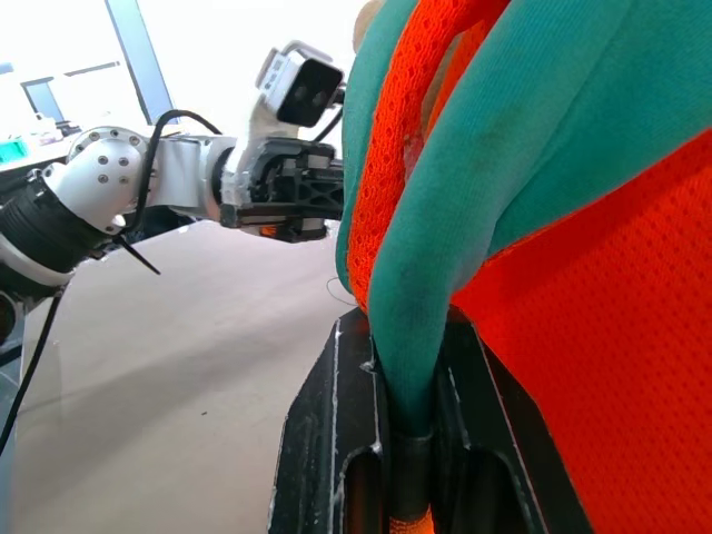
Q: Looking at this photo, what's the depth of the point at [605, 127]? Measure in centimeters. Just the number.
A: 6.9
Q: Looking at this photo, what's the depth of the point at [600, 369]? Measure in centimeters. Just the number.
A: 11.0
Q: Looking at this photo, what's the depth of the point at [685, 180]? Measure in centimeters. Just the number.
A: 8.8
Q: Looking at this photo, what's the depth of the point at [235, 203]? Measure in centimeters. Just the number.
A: 25.8
